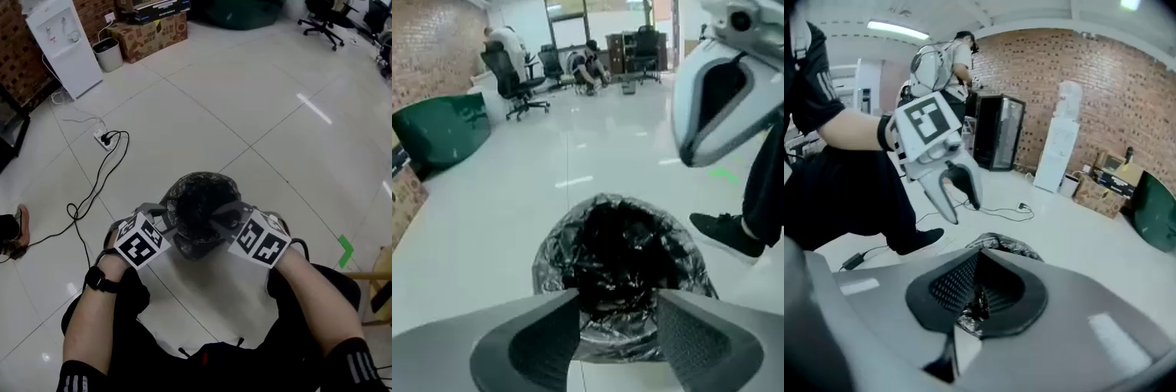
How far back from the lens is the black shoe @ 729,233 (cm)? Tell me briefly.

Close to 48.2 cm.

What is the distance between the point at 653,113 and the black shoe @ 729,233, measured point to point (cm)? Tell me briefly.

~161.0 cm

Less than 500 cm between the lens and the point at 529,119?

yes

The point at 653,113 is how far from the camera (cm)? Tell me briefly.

Looks like 173.5 cm.

